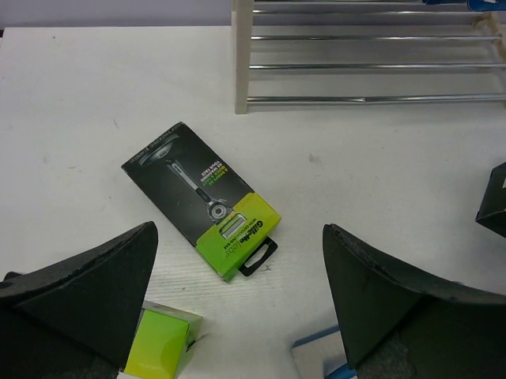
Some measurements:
### Moving forward 8 inches along where it's aimed, does the hand stay short of the black-and-lime box at pixel (217, 211)? (yes/no)
No

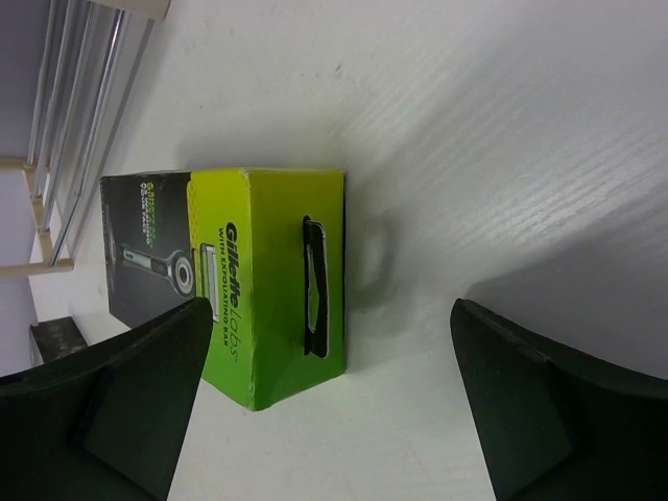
### Moving forward 0.32 inches along where it's aimed, does the hand stay short of the box at pixel (246, 239)? (yes/no)
Yes

